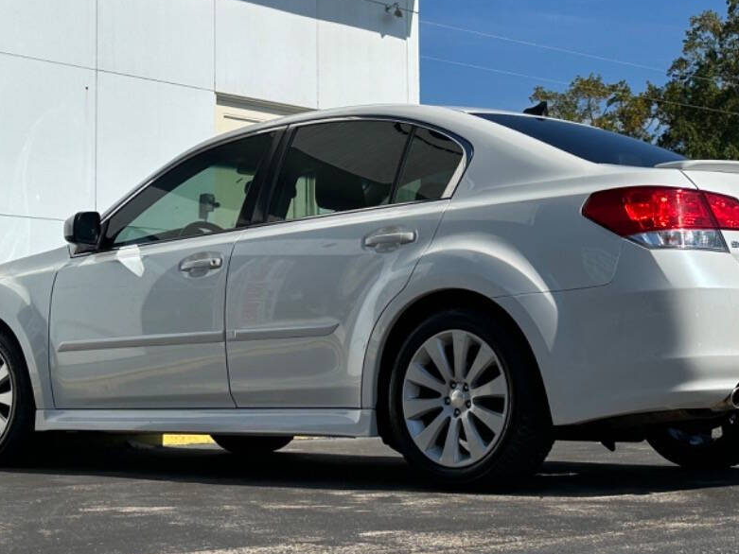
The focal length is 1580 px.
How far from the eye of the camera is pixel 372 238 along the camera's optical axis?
6658mm

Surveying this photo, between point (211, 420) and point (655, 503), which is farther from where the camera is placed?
point (211, 420)

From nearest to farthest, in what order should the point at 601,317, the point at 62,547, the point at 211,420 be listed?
the point at 62,547
the point at 601,317
the point at 211,420

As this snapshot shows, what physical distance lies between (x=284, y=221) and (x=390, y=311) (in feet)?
2.84

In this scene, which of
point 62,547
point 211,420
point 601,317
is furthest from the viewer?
point 211,420

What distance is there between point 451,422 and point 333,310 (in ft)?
2.54

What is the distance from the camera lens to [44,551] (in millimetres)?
4819

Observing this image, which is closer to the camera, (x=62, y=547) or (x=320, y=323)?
(x=62, y=547)

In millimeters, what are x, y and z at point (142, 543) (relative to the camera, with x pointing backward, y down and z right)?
(-4962, 824, -702)

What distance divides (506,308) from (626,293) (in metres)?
0.51

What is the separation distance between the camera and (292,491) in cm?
667

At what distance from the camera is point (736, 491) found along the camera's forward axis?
641cm

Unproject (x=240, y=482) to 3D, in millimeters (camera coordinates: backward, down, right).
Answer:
(-7196, 926, -579)

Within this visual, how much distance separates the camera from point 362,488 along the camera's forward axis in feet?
22.0

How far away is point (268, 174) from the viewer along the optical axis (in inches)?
291

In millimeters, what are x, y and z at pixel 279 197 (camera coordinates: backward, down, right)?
(-7263, -367, -412)

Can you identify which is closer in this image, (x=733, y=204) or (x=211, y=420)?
(x=733, y=204)

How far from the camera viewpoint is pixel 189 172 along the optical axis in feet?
25.6

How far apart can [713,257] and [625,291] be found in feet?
1.25

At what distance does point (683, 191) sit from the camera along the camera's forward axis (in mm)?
5983

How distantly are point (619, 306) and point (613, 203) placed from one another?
1.30 feet

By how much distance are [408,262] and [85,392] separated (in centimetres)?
209

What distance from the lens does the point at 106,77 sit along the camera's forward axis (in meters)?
13.2
